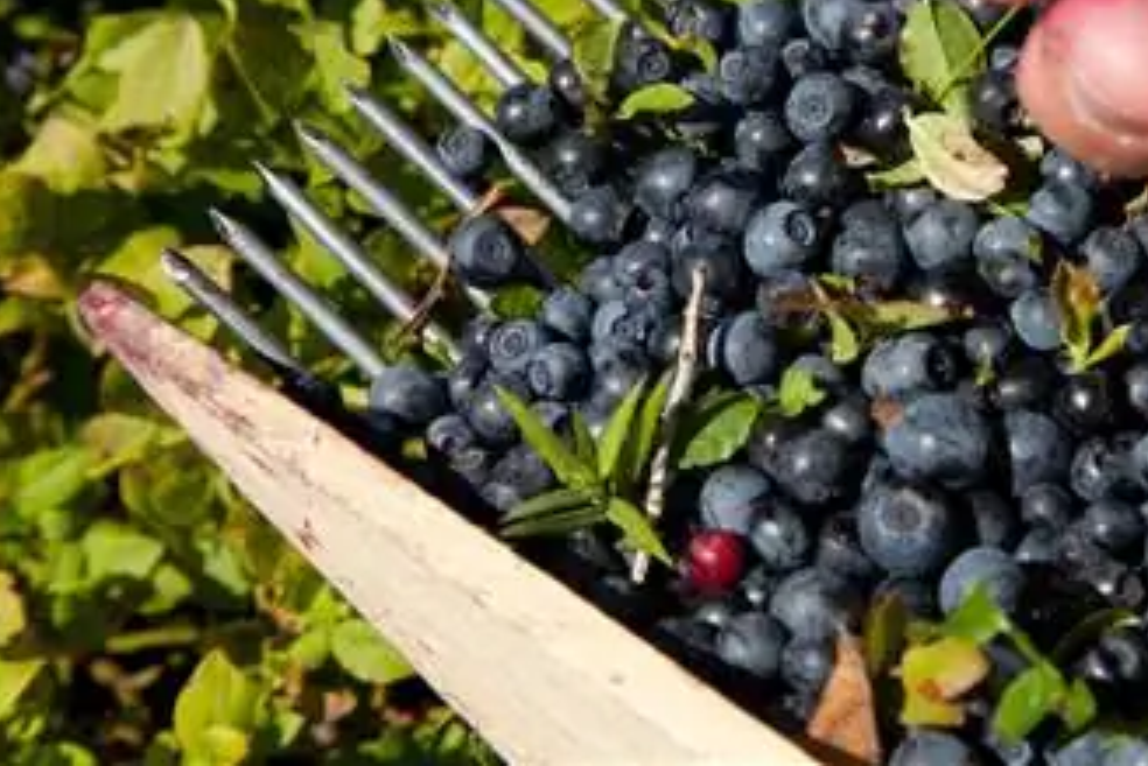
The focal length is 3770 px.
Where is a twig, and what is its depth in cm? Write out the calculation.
Position in the image: (673, 414)
Endpoints: (635, 582), (705, 271)
Apparent span = sqrt((705 - 635)**2 + (582 - 271)**2) = 319 px
Physical span ~ 2.9 cm
Distance from the camera = focal length * physical span / apparent span = 3770 * 2.9 / 319 = 34.3 cm
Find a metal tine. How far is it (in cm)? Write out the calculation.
Position in the image: (355, 257)
Endpoints: (253, 166), (460, 358)
Apparent span = sqrt((460 - 253)**2 + (358 - 166)**2) = 282 px
Physical span ~ 2.8 cm
Distance from the camera = focal length * physical span / apparent span = 3770 * 2.8 / 282 = 37.4 cm
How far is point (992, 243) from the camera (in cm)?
34.7
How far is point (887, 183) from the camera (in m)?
0.356
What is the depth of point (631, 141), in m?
0.371
